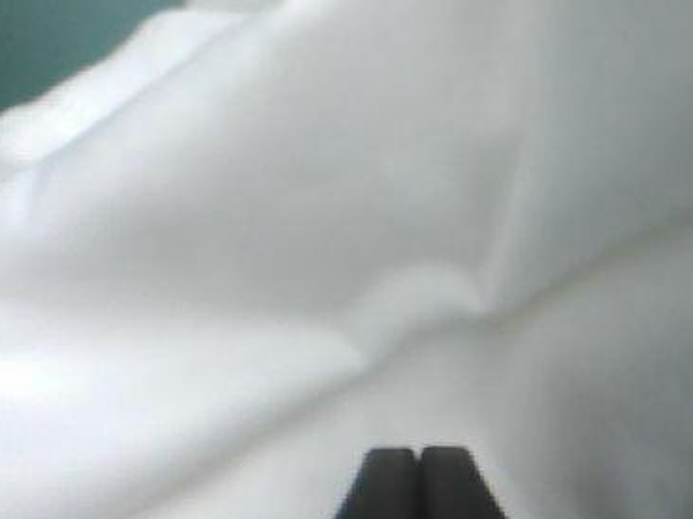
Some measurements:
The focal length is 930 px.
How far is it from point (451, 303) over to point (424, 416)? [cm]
2.2cm
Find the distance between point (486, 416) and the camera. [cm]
17.1cm
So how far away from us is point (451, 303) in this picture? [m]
0.170m
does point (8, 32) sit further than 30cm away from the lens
Nope
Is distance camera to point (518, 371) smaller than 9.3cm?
Nope
